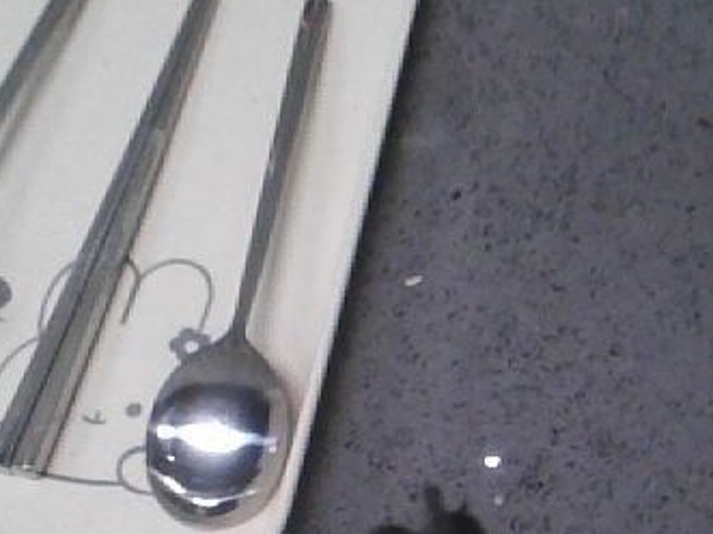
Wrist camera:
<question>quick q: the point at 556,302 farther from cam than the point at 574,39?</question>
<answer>no</answer>
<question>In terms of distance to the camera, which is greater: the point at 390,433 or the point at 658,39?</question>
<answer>The point at 658,39 is further.</answer>
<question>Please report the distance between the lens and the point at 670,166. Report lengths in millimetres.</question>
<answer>About 326 mm from the camera.</answer>
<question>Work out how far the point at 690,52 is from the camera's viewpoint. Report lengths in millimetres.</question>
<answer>350 mm from the camera.</answer>
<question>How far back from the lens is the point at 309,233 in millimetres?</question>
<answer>Depth: 318 mm.</answer>
